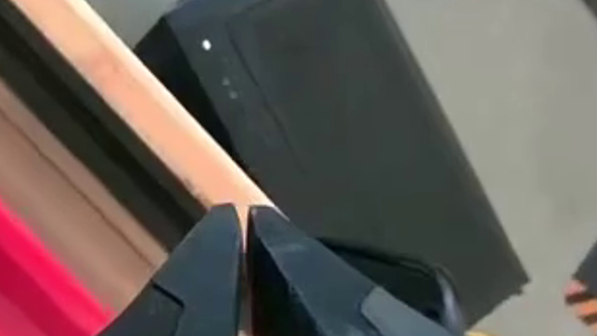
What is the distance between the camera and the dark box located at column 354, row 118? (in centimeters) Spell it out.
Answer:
Seventy-two centimetres.
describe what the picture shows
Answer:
A tilted close-up with dark gripper jaws at the bottom, a large black boxy object on a grey surface, and tan, black and pinkish-red strips on the left.
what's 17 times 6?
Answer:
17 times 6 is 102.
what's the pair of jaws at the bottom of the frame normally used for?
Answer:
They're for gripping and holding objects.
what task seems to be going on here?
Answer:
Can't tell the exact task, but it looks like a reach towards the tan edge beside the big black boxy object.
